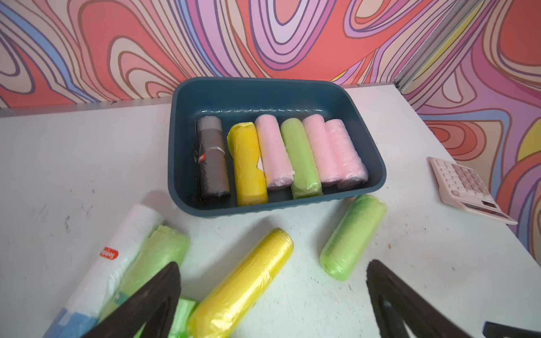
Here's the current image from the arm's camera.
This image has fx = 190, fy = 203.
From the viewpoint of this shot, is the yellow roll at 243,280 under 34 cm away? yes
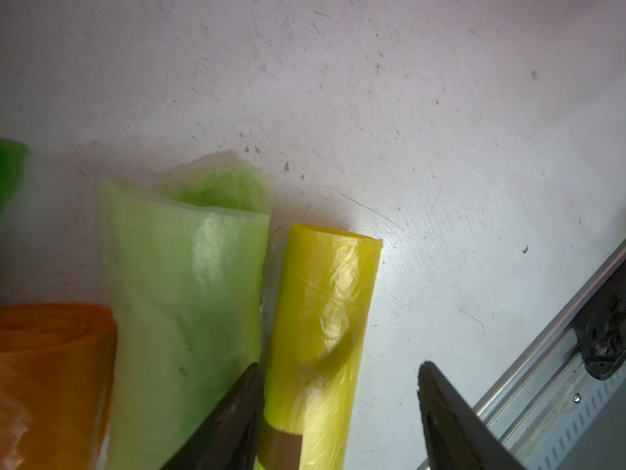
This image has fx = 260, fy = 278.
From the viewpoint of this shot, is the orange roll at 29,366 under 6 cm away? no
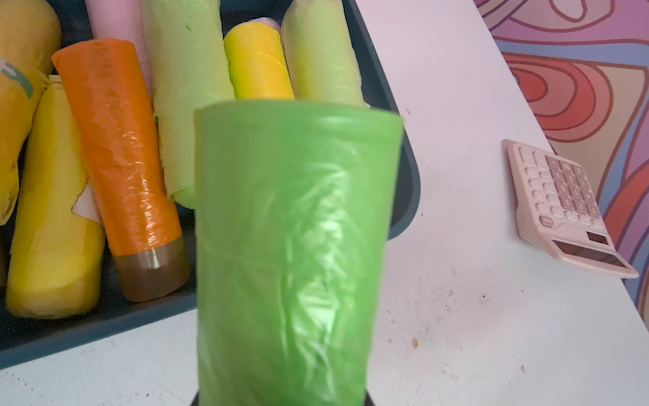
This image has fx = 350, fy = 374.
From the viewpoint of this shot, is the coloured rolls at 121,147 under 10 cm away? no
